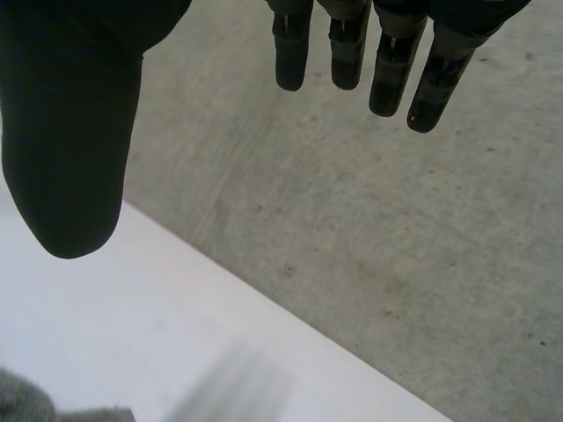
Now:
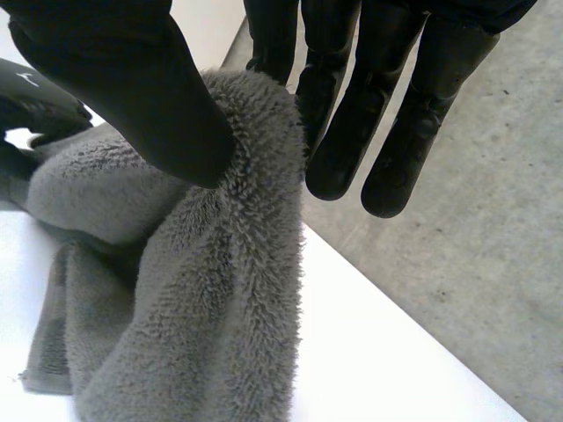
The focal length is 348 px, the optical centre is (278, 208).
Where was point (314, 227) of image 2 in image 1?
[163, 222]
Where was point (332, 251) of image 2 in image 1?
[183, 245]
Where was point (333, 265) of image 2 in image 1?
[183, 260]
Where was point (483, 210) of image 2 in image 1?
[312, 186]
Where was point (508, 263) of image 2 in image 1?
[338, 232]
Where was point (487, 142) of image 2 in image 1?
[309, 123]
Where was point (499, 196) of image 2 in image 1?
[323, 172]
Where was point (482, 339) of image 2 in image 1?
[326, 303]
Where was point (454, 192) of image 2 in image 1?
[287, 172]
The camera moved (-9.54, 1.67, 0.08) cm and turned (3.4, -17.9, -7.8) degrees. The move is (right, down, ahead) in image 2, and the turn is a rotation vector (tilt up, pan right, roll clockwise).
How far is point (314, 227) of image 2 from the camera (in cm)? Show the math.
Same point in image 1: (163, 222)
Lens distortion: small
Corrected for the turn = (163, 222) rotated by (-3.4, 17.9, 7.8) degrees = (273, 234)
Disparity in x = 273 − 314 = -41 px
Pixels from centre = 273 − 278 = -5 px
Depth = (focal length × move right − pixels from centre × move ahead) ÷ disparity = (348 × (-9.54) − (-5) × 0.08) ÷ (-41) = (-3319.92 − (-0.4)) ÷ (-41) = -3319.52 ÷ (-41) = 81.0 cm
